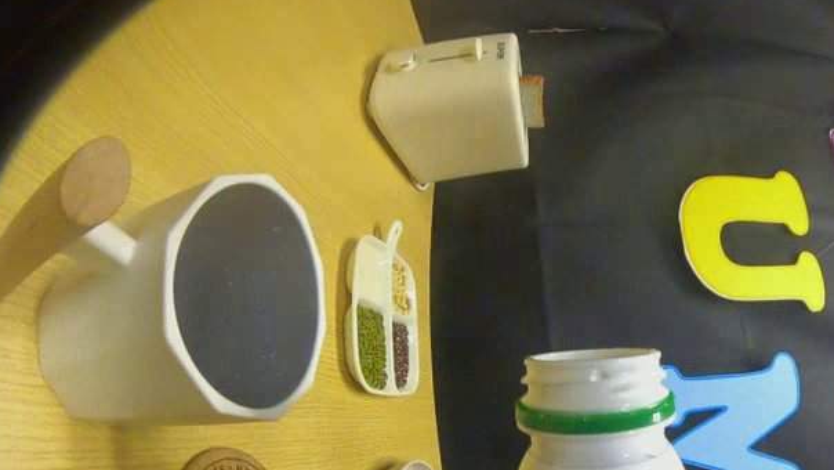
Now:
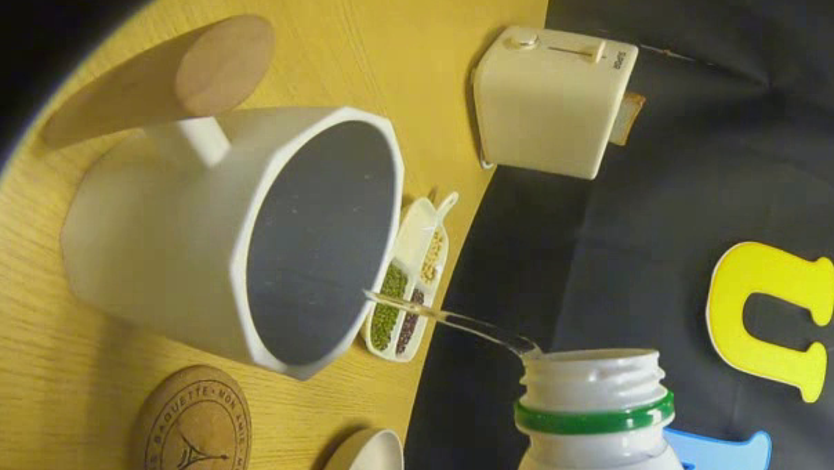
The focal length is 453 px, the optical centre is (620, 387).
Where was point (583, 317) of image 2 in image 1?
[569, 299]
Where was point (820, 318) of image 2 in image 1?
[799, 228]
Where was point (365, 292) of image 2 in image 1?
[315, 335]
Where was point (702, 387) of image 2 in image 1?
[707, 327]
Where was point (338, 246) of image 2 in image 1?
[276, 300]
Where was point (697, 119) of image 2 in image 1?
[604, 79]
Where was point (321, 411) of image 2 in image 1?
[344, 461]
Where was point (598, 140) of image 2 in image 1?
[515, 129]
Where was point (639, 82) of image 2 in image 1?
[533, 64]
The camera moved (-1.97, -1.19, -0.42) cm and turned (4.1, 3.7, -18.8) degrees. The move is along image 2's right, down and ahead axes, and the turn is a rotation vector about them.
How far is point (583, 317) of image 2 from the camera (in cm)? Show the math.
Match in image 1: (569, 299)
Lens distortion: too large to triangulate
Estimated depth ≈ 83.0 cm
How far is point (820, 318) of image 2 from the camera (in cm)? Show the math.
Match in image 1: (799, 228)
Lens distortion: too large to triangulate
Estimated depth ≈ 96.2 cm
